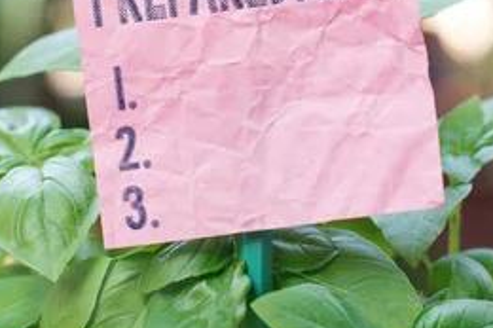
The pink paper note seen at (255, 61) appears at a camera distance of 36.7 cm.
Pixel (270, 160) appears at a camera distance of 36.7 cm.
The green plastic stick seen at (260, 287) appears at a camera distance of 37.2 cm.
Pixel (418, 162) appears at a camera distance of 36.4 cm.
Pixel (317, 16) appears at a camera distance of 36.7 cm.
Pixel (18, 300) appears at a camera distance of 39.7 cm.
